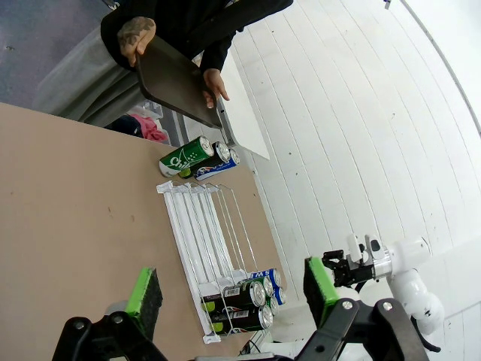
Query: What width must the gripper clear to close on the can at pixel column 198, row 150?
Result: 4.9 centimeters.
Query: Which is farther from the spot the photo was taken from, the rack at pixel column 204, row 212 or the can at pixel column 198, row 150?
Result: The rack.
